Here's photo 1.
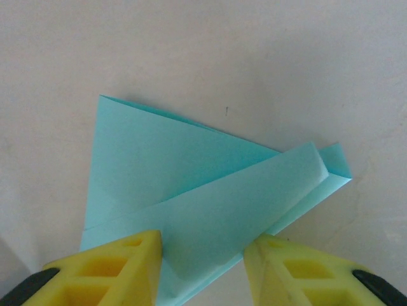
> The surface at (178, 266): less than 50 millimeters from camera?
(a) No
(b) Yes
a
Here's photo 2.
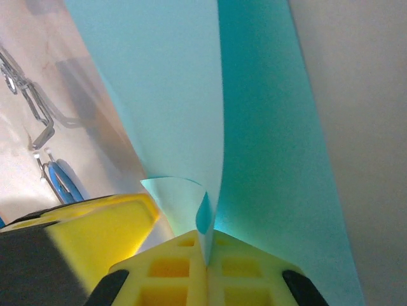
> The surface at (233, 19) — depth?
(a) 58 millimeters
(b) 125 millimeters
a
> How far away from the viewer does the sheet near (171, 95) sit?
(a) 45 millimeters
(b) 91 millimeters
b
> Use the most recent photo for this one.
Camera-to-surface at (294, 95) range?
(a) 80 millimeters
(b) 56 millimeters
b
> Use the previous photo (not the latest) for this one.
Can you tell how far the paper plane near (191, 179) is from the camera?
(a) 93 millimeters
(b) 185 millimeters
a
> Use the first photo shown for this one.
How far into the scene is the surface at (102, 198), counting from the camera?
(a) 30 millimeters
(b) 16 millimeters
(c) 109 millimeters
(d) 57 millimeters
c
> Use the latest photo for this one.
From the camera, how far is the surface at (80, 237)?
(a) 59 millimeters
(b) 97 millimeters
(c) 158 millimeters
b
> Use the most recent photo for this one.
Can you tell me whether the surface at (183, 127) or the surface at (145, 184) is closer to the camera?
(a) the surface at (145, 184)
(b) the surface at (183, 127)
b
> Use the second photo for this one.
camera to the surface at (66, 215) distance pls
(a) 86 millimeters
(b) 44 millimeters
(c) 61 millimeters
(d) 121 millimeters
d
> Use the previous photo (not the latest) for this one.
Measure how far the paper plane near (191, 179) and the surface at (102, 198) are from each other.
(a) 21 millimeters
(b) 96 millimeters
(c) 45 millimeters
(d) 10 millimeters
c
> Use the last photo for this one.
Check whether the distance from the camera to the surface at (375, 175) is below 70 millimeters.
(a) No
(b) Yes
b
